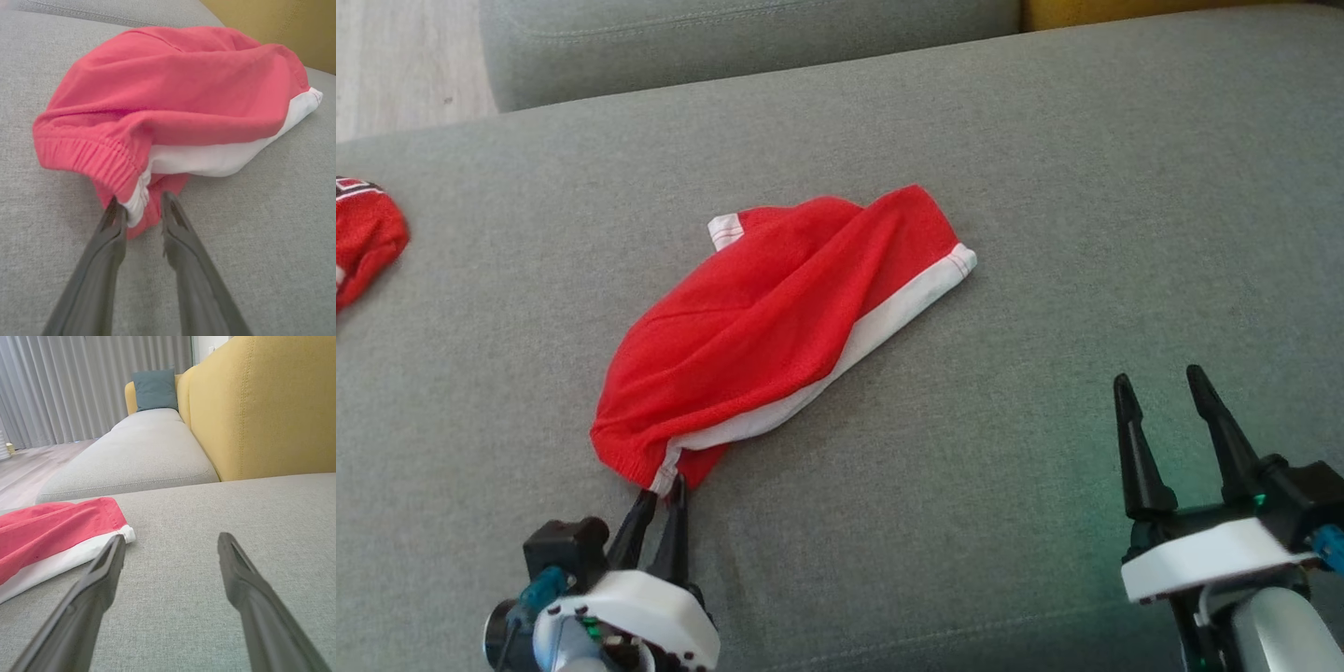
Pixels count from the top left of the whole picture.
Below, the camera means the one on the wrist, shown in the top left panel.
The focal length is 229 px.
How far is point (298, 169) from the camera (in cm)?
19.5
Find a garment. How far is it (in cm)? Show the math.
Location: (180, 94)
Edges: (117, 35), (213, 176)
Span in pixels = √((213 − 117)² + (176 − 35)²) = 171 px
Actual span ≈ 10.2 cm
Depth = focal length × actual span ÷ span in pixels = 229 × 10.2 ÷ 171 = 13.7 cm
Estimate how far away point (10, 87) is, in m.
0.17
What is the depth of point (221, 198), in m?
0.16
